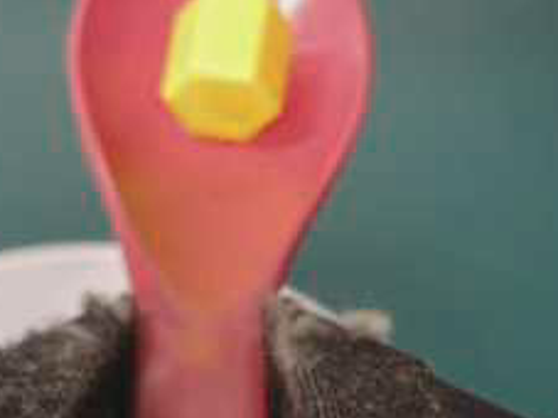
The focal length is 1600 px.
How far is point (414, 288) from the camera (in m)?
0.440
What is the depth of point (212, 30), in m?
0.181
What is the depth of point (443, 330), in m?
0.431
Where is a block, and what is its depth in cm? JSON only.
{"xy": [224, 79], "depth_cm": 17.7}
